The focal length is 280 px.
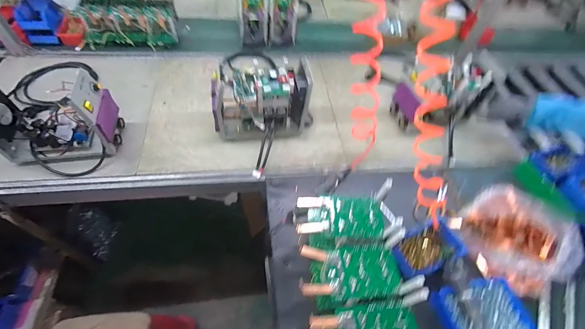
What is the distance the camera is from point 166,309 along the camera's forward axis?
4.483 feet

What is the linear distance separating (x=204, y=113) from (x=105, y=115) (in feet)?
1.022

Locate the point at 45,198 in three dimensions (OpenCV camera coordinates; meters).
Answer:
(-0.763, 0.104, 0.864)

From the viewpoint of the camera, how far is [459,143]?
3.554 feet

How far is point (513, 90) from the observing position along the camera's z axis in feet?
4.609

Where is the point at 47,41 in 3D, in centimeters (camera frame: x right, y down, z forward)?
(-96.5, -48.6, 110.0)

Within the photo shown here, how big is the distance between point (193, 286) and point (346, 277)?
120.7 centimetres

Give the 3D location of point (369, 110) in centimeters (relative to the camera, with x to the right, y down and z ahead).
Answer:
(22.3, -15.7, 81.3)

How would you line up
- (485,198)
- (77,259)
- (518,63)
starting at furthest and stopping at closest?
(518,63) > (77,259) > (485,198)

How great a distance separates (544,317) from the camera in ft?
2.317

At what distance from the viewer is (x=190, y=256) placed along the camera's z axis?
5.151 feet

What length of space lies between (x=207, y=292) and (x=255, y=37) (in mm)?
1339

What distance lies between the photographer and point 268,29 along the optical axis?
4.061 ft

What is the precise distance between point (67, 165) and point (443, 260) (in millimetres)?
1116

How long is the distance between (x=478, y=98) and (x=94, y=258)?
1800 mm

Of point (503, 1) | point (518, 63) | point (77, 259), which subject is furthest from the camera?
point (518, 63)

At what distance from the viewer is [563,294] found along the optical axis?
0.741 metres

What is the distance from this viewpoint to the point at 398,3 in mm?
1605

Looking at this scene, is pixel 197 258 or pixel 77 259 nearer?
pixel 77 259

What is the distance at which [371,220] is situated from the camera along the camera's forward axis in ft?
2.306

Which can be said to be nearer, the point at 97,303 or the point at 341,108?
the point at 341,108

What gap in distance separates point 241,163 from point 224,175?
0.076 m

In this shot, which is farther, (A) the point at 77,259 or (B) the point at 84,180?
(A) the point at 77,259
